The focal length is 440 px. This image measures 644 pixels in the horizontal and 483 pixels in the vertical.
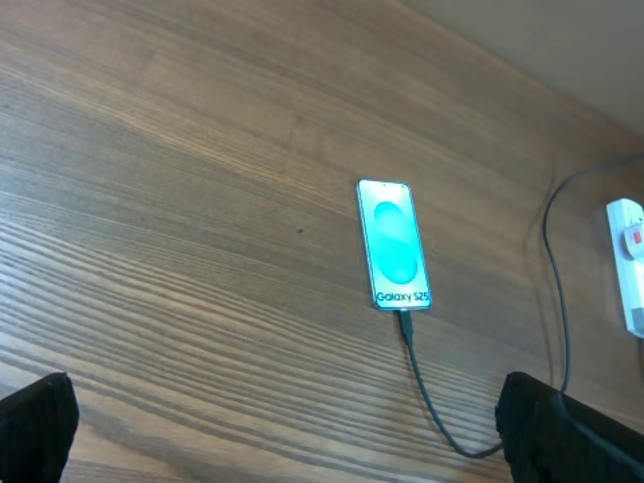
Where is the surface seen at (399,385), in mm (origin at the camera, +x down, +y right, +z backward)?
(139, 74, -425)

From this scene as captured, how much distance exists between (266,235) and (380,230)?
0.428 ft

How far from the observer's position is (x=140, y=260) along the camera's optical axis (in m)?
0.355

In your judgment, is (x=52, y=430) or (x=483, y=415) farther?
(x=483, y=415)

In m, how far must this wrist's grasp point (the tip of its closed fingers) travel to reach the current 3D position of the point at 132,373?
0.277

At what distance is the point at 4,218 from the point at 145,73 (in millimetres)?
192

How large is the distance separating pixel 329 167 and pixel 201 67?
0.560ft

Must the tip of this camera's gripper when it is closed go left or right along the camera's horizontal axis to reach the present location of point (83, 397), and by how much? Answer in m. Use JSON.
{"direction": "left", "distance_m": 0.167}

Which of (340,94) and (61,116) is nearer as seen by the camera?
(61,116)

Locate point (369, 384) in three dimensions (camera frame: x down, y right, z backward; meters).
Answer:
(0.134, 0.044, -0.412)

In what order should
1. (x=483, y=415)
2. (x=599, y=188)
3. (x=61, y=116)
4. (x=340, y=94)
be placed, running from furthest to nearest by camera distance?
(x=599, y=188), (x=340, y=94), (x=483, y=415), (x=61, y=116)

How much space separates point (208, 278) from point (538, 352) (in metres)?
0.394

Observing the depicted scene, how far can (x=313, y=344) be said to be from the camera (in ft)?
1.312

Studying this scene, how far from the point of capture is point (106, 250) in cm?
34.6

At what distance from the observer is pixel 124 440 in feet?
1.009

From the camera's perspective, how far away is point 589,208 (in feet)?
2.207

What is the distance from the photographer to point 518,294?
542mm

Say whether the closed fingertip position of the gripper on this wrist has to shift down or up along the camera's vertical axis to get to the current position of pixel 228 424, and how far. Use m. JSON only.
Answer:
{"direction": "down", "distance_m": 0.113}

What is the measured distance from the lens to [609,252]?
65.6 centimetres

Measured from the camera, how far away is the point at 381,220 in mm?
480

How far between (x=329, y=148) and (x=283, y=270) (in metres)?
0.158

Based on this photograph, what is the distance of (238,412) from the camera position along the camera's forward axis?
35.0cm

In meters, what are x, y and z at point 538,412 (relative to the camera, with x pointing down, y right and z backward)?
(0.032, 0.040, -0.084)

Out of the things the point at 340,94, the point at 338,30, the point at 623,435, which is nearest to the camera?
the point at 623,435

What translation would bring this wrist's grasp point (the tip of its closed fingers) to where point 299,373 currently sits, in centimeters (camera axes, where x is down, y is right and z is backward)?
(8.3, -1.2, -29.0)

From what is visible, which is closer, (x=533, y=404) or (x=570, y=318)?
(x=533, y=404)

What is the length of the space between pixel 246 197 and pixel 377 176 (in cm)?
16.5
